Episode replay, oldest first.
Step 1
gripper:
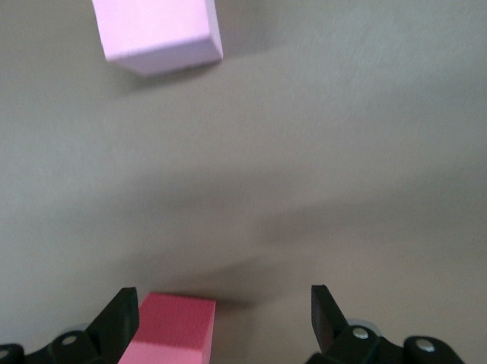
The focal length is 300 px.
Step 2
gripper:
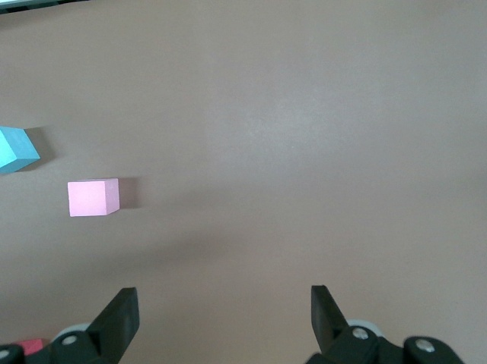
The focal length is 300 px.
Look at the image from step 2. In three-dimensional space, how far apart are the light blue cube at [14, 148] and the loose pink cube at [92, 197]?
15.3 cm.
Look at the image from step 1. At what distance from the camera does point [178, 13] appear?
15.8 cm.
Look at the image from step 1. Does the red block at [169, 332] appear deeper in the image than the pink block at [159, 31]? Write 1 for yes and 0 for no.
1
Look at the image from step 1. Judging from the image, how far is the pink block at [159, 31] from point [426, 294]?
27.4 cm.
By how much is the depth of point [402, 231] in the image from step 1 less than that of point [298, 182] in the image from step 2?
32.5 cm.
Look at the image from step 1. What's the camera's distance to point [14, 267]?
26.2 cm.
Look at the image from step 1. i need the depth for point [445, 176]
22.3 cm.
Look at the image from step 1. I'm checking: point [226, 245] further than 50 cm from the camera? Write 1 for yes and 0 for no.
0
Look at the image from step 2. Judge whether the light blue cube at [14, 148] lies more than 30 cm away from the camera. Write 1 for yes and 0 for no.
1
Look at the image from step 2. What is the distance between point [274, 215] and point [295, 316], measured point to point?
20.7 cm.
